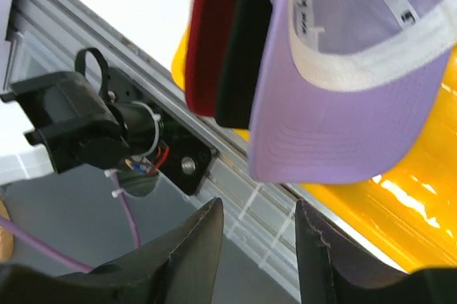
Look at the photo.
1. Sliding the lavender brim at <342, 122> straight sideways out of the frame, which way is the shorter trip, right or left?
Right
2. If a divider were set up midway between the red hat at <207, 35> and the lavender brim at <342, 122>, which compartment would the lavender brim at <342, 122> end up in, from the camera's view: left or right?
Right
